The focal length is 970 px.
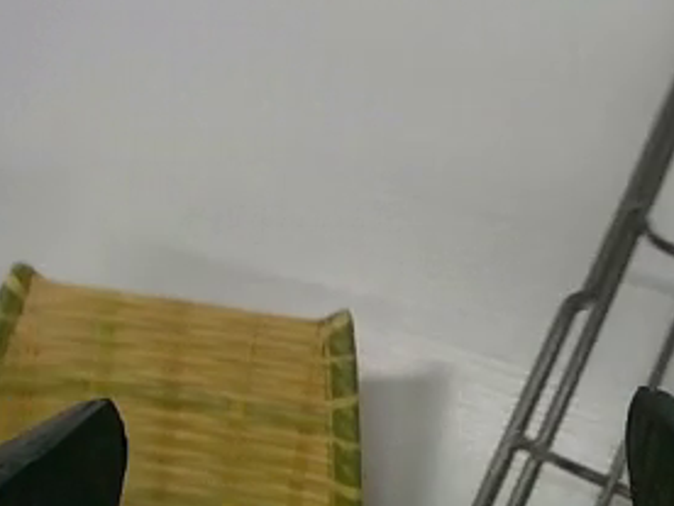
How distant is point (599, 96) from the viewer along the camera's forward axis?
406 mm

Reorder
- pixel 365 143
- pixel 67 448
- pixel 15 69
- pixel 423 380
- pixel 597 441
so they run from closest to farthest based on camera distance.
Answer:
pixel 67 448
pixel 597 441
pixel 423 380
pixel 365 143
pixel 15 69

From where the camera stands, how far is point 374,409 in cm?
40.6

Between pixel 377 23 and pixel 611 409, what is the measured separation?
217mm

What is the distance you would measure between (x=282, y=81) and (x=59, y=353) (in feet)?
0.615

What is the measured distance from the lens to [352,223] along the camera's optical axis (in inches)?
17.26

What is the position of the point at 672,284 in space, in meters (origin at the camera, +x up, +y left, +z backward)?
(-0.012, -0.131, -0.368)

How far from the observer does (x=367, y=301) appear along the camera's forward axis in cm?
42.3

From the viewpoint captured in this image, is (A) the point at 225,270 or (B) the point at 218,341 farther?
(A) the point at 225,270

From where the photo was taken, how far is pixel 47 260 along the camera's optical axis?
1.671 ft

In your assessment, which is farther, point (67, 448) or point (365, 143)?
point (365, 143)

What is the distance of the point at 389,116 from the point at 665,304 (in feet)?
0.509

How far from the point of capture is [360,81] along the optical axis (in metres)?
0.461

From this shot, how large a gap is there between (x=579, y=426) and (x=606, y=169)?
107 mm

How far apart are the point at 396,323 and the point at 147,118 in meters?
0.186

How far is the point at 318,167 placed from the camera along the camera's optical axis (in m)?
0.456

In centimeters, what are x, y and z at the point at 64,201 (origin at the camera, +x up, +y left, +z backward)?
(2.6, 14.2, -51.7)

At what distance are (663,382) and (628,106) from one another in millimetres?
118

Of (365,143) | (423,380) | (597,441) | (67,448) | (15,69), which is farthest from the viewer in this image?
(15,69)

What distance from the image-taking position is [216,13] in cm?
51.3

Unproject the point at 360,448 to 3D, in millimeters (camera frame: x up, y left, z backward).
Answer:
(-75, -9, -368)

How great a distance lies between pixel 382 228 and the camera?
43.1cm

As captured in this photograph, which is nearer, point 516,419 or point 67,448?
point 67,448
